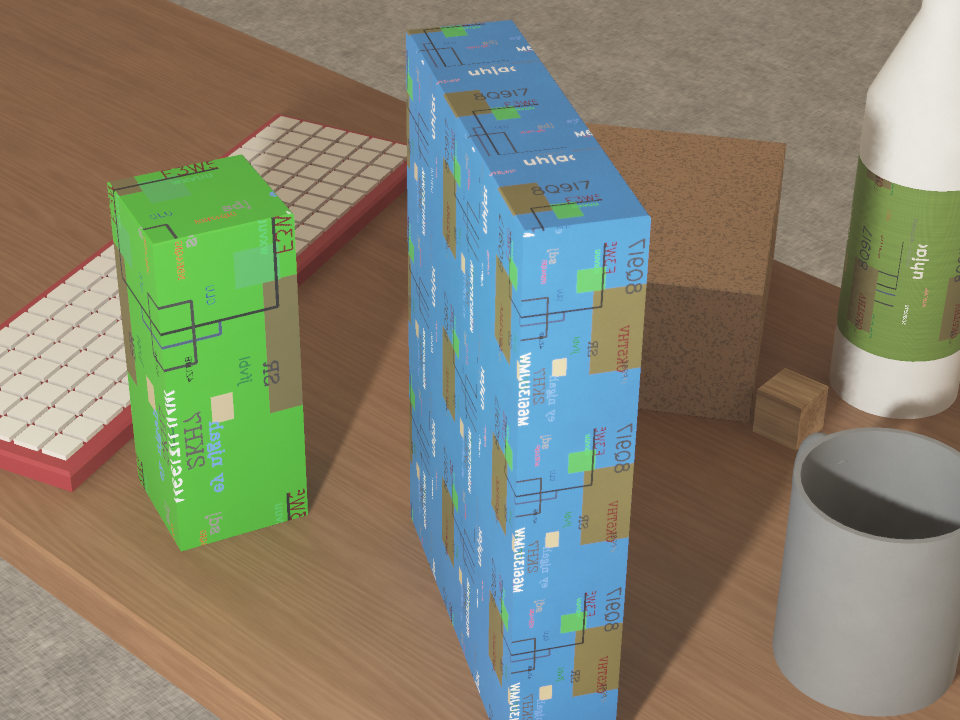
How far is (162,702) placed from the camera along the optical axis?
6.590 ft

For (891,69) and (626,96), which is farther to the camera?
(626,96)

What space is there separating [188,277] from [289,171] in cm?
41.6

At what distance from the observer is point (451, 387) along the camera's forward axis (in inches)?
34.97

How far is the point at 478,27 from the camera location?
883mm

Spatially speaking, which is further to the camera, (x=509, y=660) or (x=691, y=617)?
(x=691, y=617)

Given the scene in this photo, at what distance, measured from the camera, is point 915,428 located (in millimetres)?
1110

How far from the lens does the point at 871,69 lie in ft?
10.987

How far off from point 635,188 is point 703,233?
0.065 metres

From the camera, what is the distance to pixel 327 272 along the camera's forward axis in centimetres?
125.0

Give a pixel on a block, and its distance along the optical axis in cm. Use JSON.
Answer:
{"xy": [790, 408], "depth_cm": 108.0}

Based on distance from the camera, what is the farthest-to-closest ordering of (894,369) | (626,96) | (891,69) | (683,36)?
1. (683,36)
2. (626,96)
3. (894,369)
4. (891,69)

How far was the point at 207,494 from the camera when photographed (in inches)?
39.21

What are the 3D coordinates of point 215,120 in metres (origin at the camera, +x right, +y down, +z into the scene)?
(-0.197, -0.179, 1.433)

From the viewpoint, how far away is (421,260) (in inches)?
36.06

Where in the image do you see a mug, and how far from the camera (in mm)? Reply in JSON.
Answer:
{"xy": [868, 589], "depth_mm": 872}

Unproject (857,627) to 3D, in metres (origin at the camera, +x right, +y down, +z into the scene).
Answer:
(0.174, 0.123, 0.885)

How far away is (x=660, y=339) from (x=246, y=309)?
26.2 cm
